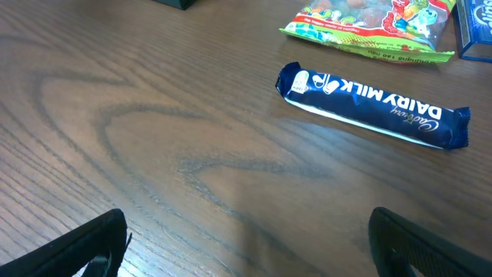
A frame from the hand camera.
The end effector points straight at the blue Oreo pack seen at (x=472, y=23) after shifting 20.9 centimetres right and 7.2 centimetres up.
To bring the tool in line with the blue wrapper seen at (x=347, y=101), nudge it right.
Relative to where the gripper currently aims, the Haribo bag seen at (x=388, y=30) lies 12.9 centimetres right and 6.6 centimetres up.
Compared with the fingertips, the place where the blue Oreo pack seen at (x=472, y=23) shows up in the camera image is higher.
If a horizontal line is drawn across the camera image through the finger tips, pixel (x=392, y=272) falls below it.
